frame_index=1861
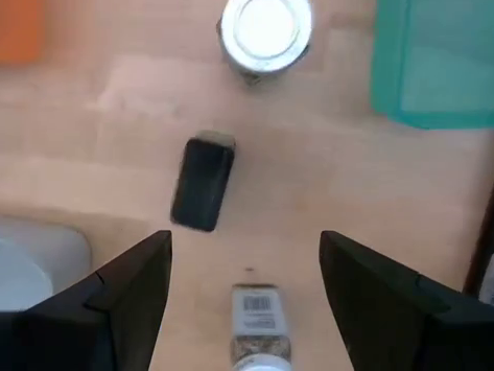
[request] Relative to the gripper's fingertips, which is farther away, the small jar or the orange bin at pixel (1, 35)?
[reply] orange bin
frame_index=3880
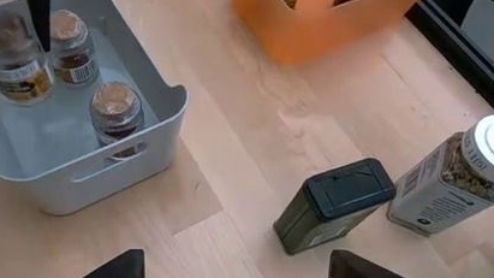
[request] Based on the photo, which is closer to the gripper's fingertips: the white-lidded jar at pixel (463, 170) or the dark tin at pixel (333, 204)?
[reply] dark tin
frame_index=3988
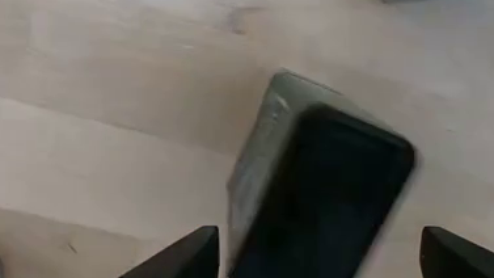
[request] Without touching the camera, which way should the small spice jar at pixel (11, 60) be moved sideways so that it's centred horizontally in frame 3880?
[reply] right
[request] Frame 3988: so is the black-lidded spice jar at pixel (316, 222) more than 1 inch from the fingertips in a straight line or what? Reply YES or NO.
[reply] NO.
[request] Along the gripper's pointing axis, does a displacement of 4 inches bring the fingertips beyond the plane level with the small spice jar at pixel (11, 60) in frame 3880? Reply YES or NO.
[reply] NO.
